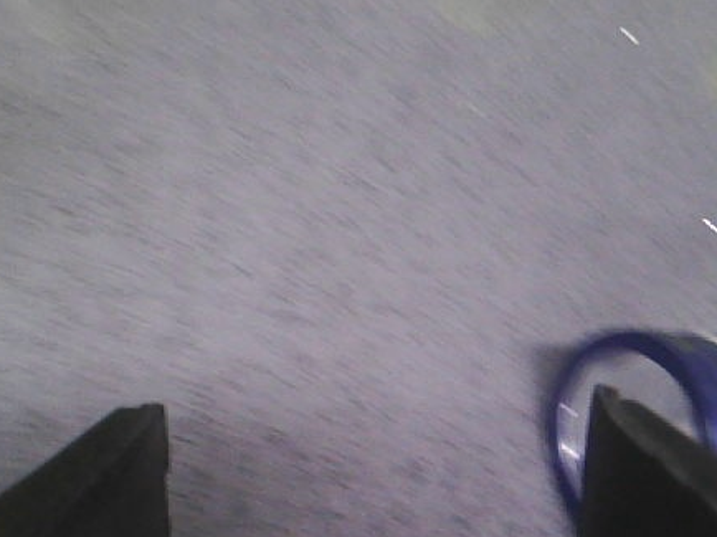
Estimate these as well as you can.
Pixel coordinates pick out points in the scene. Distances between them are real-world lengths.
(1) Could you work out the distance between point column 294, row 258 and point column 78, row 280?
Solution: My estimate is 7.6 centimeters.
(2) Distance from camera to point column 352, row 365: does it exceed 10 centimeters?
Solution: Yes.
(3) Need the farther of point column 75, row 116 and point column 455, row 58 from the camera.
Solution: Point column 455, row 58 sits farther back.
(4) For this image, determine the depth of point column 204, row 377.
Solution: Point column 204, row 377 sits about 26.6 centimeters away.
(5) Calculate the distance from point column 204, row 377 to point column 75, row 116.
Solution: Roughly 10.7 centimeters.
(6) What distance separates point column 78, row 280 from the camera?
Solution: 26.5 centimeters.
